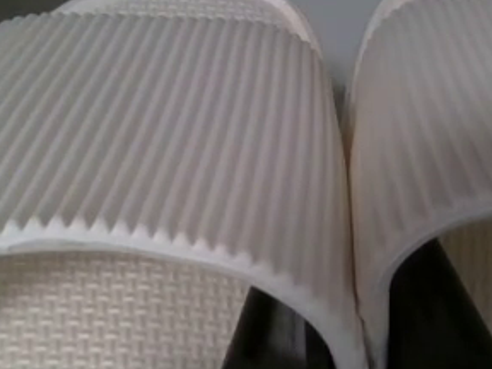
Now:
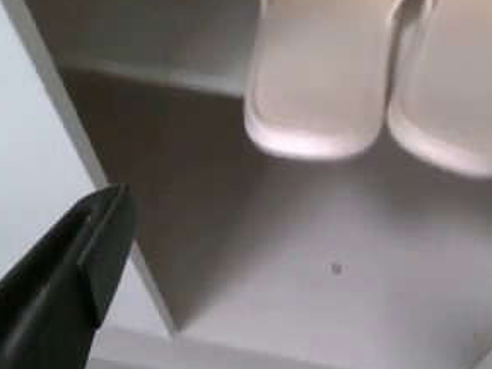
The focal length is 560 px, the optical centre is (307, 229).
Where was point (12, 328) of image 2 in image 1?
on the gripper
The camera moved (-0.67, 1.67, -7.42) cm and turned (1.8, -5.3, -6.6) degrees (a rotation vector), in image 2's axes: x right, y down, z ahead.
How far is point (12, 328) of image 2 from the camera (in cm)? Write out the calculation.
Match in image 1: it moves with the camera, so can't triangulate
Depth by eye ≈ 8.1 cm
